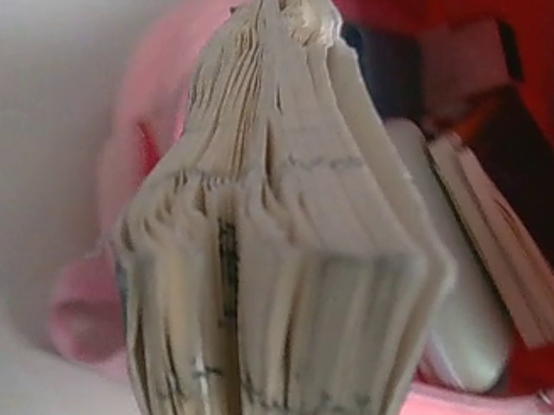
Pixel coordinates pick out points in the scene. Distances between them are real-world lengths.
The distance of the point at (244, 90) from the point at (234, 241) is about 2.5 cm.
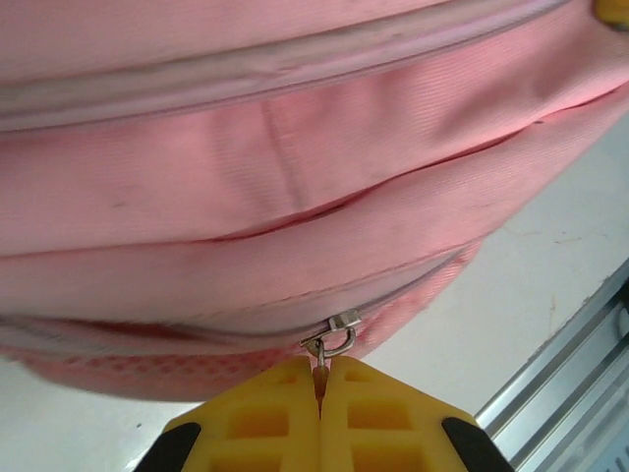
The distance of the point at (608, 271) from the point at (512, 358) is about 9.2 cm.
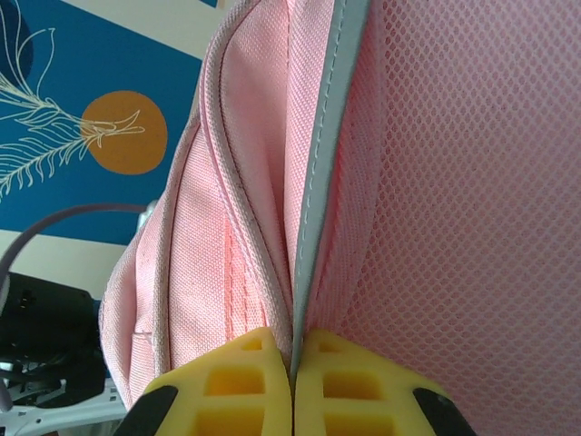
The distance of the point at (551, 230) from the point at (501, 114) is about 3.6 cm.
